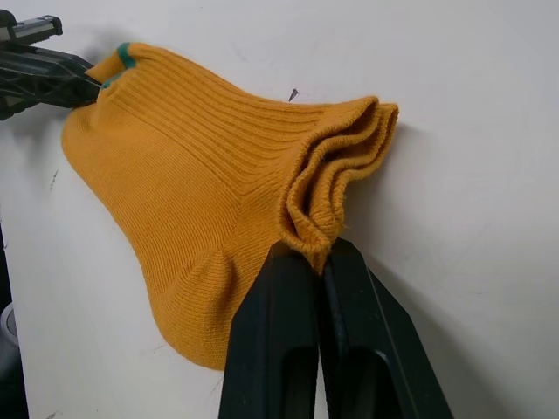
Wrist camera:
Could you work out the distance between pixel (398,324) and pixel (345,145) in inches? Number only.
2.0
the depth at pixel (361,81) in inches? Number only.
5.2
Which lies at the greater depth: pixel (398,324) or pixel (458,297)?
pixel (458,297)
